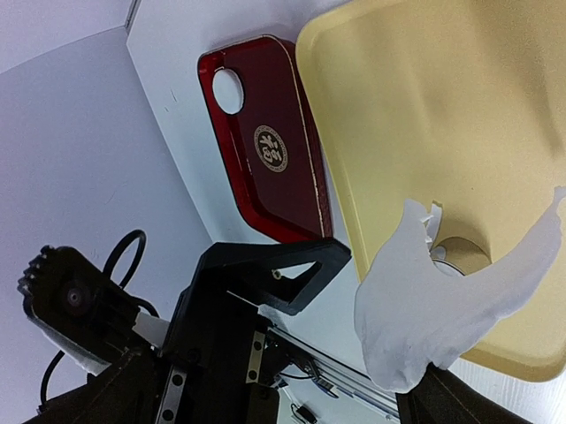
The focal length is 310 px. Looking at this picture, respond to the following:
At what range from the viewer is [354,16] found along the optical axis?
0.578 ft

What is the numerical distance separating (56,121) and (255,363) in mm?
632

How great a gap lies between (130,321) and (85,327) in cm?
2.4

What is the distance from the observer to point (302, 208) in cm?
34.3

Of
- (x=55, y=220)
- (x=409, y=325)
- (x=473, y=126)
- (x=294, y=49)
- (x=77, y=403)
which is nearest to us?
(x=77, y=403)

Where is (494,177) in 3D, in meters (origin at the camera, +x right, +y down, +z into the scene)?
(0.138, -0.022, 0.159)

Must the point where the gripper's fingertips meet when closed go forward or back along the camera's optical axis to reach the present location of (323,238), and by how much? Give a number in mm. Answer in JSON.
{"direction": "forward", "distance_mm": 43}

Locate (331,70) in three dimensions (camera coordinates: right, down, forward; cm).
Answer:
(4.2, -11.2, 21.8)

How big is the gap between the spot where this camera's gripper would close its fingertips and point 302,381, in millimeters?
711

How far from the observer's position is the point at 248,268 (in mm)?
156

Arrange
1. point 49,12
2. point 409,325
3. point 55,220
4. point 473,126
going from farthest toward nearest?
point 55,220 → point 49,12 → point 473,126 → point 409,325

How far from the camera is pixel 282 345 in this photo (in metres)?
0.627

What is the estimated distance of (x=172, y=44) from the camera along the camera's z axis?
39.1cm

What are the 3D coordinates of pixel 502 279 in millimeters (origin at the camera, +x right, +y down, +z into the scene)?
(69, 20, 74)

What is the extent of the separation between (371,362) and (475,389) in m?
0.286

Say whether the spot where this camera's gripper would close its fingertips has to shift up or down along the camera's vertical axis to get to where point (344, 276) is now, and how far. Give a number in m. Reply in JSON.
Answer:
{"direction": "down", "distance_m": 0.024}

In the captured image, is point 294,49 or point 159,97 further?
point 159,97

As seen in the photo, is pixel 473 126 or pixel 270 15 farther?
pixel 270 15

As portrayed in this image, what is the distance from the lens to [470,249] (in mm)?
194

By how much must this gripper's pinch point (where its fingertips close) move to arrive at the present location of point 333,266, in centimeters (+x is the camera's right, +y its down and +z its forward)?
(2.5, -2.6, 4.9)

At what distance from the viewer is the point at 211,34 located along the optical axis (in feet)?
1.009

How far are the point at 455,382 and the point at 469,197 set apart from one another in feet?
0.505

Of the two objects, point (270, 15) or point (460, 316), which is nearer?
point (460, 316)

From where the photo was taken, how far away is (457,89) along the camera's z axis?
15.1 centimetres

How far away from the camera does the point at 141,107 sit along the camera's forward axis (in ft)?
1.998

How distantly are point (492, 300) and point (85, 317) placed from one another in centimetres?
15.2

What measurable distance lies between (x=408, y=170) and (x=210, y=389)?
0.196 meters
